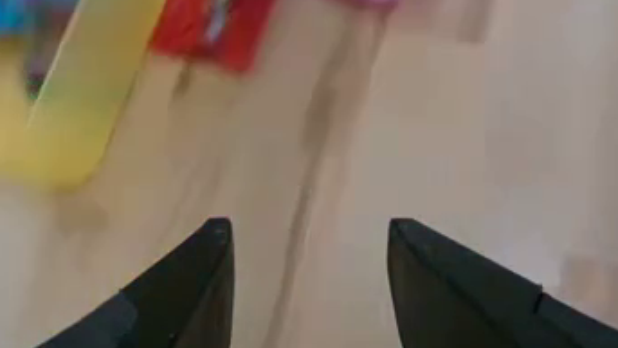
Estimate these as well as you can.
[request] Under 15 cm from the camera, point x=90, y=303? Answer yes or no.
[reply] no
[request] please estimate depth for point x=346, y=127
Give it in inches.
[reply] ~9.9 in
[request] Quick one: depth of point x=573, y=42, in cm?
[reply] ~25.1 cm
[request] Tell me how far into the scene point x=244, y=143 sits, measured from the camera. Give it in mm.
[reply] ~255 mm
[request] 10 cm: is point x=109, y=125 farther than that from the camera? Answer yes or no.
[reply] yes
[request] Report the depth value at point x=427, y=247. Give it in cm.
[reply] ~9.4 cm
